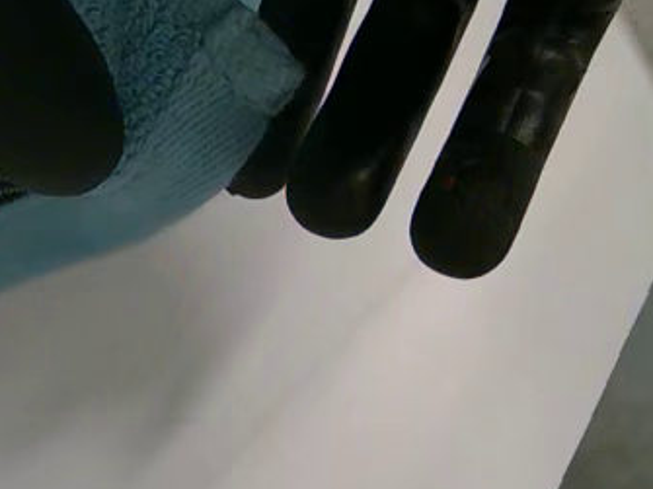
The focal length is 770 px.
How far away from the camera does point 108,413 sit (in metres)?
0.215

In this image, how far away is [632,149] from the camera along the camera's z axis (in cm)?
57.7

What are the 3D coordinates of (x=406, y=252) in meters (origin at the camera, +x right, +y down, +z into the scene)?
(0.033, 0.003, 0.329)

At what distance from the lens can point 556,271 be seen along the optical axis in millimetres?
435

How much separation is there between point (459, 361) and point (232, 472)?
0.135 metres

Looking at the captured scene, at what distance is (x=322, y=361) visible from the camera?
280mm

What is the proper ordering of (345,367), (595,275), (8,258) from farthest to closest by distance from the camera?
(595,275) → (345,367) → (8,258)

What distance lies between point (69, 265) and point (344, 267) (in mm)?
117

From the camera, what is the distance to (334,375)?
0.283m

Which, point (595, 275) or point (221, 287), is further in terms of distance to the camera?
point (595, 275)

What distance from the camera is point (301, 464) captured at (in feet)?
0.862

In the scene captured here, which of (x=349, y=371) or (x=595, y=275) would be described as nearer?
(x=349, y=371)

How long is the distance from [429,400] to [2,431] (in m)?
0.182

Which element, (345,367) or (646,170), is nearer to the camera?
(345,367)

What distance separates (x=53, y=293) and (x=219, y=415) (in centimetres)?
6.7

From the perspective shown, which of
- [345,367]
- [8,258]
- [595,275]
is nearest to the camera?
[8,258]

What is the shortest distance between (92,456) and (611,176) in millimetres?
422

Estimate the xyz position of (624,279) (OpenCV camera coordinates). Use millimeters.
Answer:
(183, 22, 501)

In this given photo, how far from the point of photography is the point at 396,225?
1.075 feet

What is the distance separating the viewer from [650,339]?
2.369ft

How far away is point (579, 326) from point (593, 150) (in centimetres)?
13.9

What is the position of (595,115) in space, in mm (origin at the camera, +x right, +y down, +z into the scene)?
(179, -87, 545)

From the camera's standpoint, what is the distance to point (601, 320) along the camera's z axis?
1.515 ft
